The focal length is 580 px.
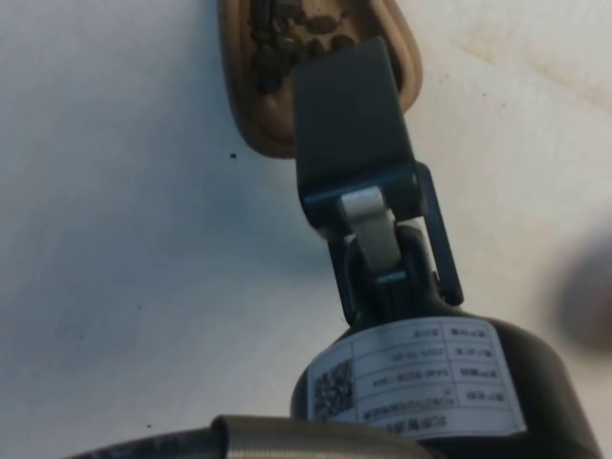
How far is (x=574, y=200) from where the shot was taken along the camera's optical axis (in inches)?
11.85

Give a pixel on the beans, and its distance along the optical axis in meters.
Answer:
[288, 33], 0.230 meters

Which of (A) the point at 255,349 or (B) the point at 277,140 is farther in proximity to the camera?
(A) the point at 255,349

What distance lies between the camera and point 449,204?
29.5cm

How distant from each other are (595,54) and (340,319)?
18.1 centimetres

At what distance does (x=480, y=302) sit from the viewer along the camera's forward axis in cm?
33.2

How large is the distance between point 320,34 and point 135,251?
5.47 inches

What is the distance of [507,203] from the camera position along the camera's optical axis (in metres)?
0.30

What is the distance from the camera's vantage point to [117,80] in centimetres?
24.7

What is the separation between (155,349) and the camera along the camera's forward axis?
326mm

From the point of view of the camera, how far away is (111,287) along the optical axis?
301mm

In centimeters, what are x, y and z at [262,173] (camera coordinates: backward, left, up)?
(-27.6, 2.2, 3.2)

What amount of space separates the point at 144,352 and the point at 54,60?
16.1cm

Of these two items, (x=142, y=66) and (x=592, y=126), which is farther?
(x=592, y=126)

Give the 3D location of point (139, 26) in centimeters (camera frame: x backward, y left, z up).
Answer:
(-23.7, 6.8, 8.6)

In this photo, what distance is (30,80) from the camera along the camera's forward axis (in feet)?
0.80

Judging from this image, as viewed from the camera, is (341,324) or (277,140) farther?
(341,324)

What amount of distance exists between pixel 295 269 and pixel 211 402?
4.19 inches
